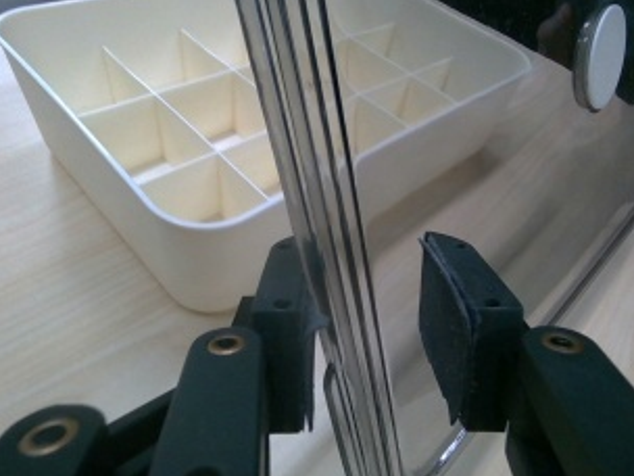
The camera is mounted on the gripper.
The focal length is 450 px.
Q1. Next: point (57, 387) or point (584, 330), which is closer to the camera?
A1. Point (57, 387)

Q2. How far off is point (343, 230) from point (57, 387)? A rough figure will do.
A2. Approx. 19 centimeters

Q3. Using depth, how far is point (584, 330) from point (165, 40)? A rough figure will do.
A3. Approx. 34 centimeters

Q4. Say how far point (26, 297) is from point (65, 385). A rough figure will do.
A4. Approx. 5 centimeters

